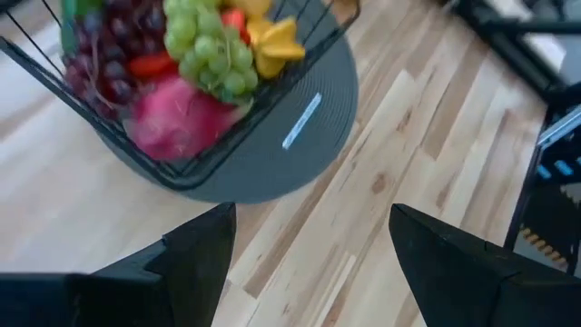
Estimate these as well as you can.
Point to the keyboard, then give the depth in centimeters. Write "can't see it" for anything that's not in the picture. can't see it
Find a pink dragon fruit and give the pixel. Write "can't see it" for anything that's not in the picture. <177, 123>
